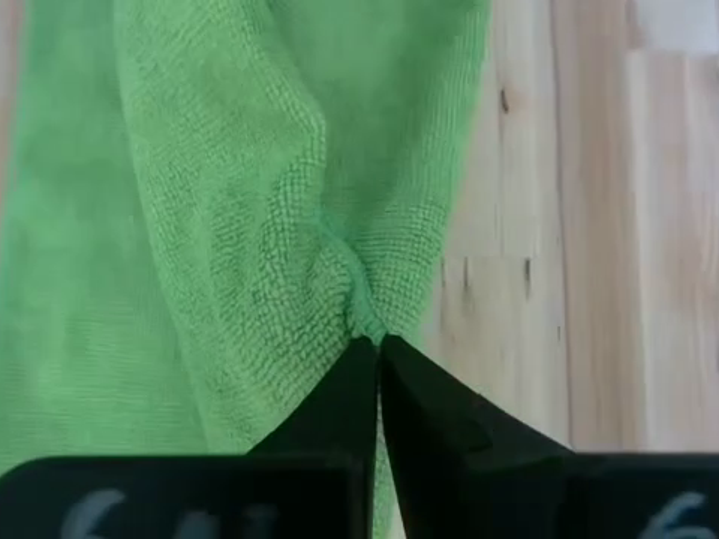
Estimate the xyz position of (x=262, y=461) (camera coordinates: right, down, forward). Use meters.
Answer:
(-0.007, 0.014, 0.034)

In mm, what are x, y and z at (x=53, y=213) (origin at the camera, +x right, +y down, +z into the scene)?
(-125, -23, 189)

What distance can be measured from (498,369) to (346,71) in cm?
14.1

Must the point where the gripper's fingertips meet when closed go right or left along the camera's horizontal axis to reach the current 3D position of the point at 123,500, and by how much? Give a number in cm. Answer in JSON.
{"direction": "left", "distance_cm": 2.0}

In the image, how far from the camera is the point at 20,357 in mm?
181

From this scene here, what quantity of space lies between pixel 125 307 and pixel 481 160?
0.161 metres

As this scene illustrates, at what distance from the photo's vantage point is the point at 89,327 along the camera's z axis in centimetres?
18.5

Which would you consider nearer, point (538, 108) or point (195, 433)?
point (195, 433)

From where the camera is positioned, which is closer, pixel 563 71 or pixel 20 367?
pixel 20 367

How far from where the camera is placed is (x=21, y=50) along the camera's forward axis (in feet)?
0.650

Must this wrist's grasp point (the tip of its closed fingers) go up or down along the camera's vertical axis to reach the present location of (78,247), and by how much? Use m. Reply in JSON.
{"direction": "up", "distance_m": 0.029}

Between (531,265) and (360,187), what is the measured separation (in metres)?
0.080

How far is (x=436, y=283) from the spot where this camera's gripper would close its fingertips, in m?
0.100

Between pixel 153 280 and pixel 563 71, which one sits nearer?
pixel 153 280

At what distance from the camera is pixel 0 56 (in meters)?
0.197

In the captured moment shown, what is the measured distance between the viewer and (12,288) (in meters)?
0.185

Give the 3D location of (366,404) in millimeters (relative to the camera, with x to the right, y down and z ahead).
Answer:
(1, 20, 72)

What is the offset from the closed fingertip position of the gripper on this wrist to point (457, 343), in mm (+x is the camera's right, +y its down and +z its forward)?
(37, 10, 92)

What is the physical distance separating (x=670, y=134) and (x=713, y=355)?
0.324 ft

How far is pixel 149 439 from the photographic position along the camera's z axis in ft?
0.592

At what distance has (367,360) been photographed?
0.090m

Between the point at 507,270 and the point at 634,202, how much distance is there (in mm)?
66

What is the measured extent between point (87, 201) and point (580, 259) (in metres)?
0.208

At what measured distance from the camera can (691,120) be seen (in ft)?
0.745

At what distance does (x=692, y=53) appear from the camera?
9.12 inches
